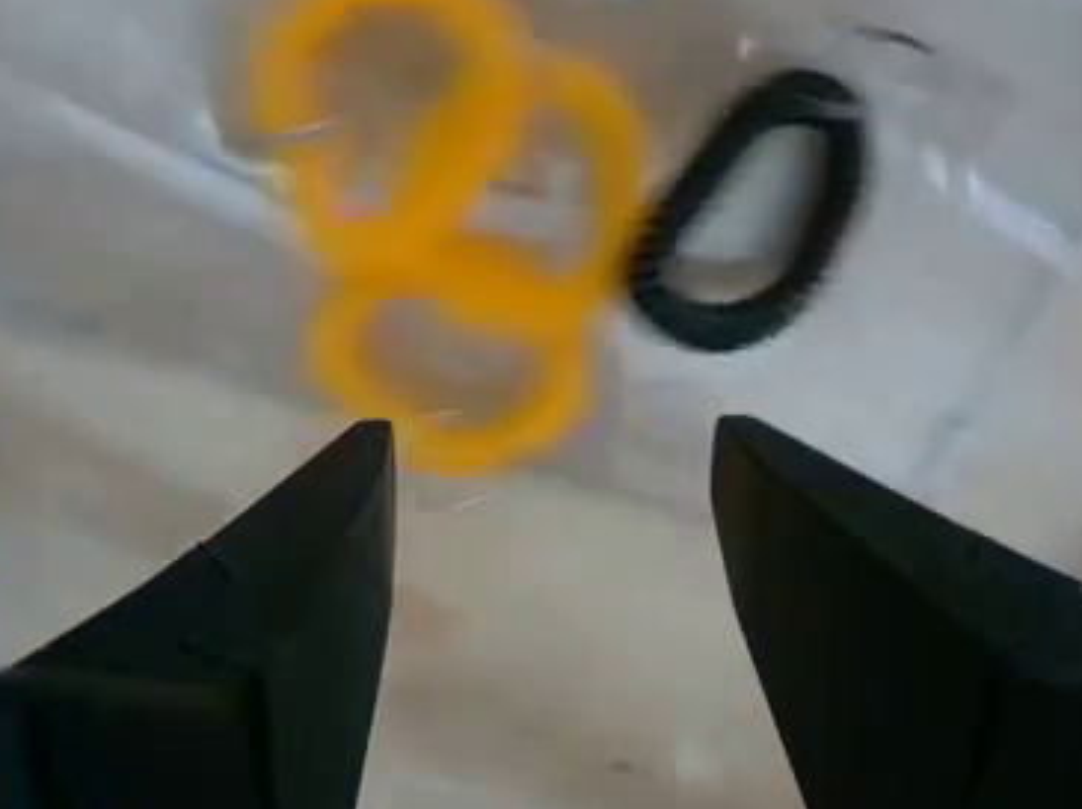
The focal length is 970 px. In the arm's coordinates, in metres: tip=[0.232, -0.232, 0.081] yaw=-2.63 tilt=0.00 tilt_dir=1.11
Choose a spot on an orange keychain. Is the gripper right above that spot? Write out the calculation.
Orange keychain: at (404, 253)
Spot straight below the gripper: (534, 234)
Gap right in the image ≈ -0.027 m
Gap up in the image ≈ -0.003 m
Image right, in the arm's axes = (cos(yaw), sin(yaw)) = (cos(-2.63), sin(-2.63)) = (-0.872, -0.490)
Image up, in the arm's axes = (-sin(yaw), cos(yaw)) = (0.490, -0.872)
Move = gap right × image right + gap up × image up = -0.027 × (-0.872, -0.490) + (-0.003) × (0.490, -0.872) = (0.022, 0.016) m
New position = tip + move = (0.232, -0.232) + (0.022, 0.016) = (0.254, -0.216) m
Length of the move = √(0.022² + 0.016²) = 0.027 m
Lined up (within 0.02 m)? 0.027 ≥ 0.02, so no
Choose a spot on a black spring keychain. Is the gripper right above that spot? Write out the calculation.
Black spring keychain: at (798, 102)
Spot straight below the gripper: (534, 234)
Gap right in the image ≈ 0.051 m
Gap up in the image ≈ 0.028 m
Image right, in the arm's axes = (cos(yaw), sin(yaw)) = (cos(-2.63), sin(-2.63)) = (-0.872, -0.490)
Image up, in the arm's axes = (-sin(yaw), cos(yaw)) = (0.490, -0.872)
Move = gap right × image right + gap up × image up = 0.051 × (-0.872, -0.490) + 0.028 × (0.490, -0.872) = (-0.031, -0.049) m
New position = tip + move = (0.232, -0.232) + (-0.031, -0.049) = (0.201, -0.281) m
Length of the move = √((-0.031)² + (-0.049)²) = 0.058 m
Lined up (within 0.02 m)? 0.058 ≥ 0.02, so no
